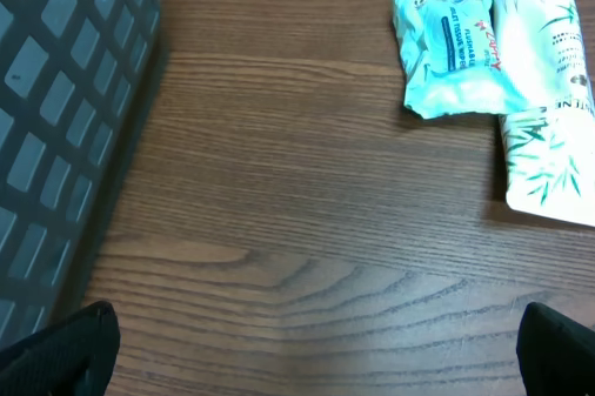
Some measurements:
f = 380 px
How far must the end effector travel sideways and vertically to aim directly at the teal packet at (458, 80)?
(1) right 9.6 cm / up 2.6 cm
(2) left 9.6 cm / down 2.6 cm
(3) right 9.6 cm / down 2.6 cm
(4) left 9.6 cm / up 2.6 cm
1
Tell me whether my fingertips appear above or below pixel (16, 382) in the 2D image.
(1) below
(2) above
2
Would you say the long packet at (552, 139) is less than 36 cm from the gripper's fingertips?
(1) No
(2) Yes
2
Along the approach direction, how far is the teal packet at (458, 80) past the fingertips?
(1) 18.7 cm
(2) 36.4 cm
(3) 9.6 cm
1
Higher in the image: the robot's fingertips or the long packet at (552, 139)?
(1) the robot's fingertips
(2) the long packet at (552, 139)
2
